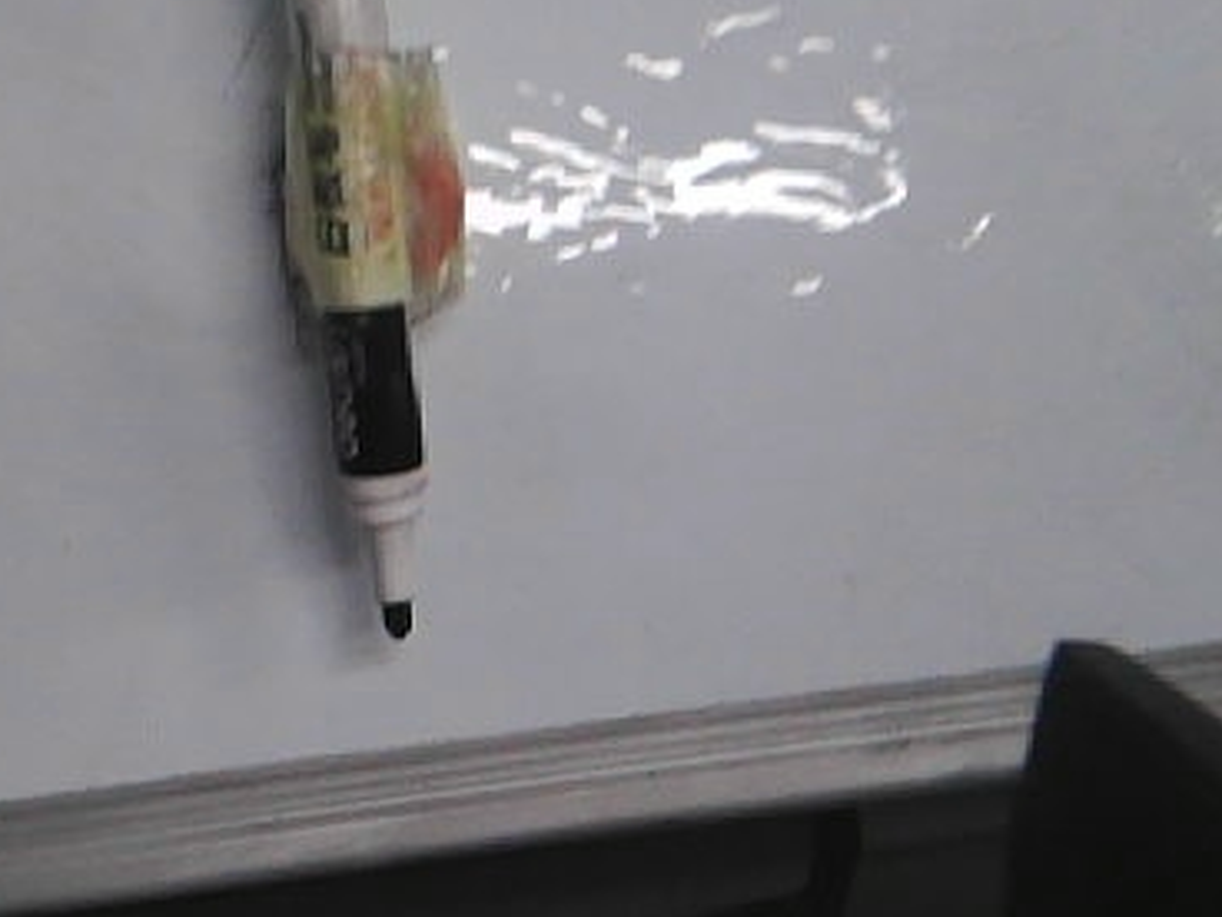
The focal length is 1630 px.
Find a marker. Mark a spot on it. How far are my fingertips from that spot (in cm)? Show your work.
Where the fingertips would meet: at (428, 744), depth ≈ 11.6 cm
Marker: at (353, 254), depth ≈ 25.1 cm
Forward = object depth − fingertip depth = 25.1 − 11.6 = 13.5 cm
Right of the fingertips ≈ -1.2 cm
Down from the fingertips ≈ -3.7 cm
Straight-line distance = √(forward² + right² + down²) = √(13.5² + (-1.2)² + (-3.7)²) = 14.0 cm
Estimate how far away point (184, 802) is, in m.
0.28
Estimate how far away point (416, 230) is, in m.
0.26
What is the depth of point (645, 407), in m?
0.28
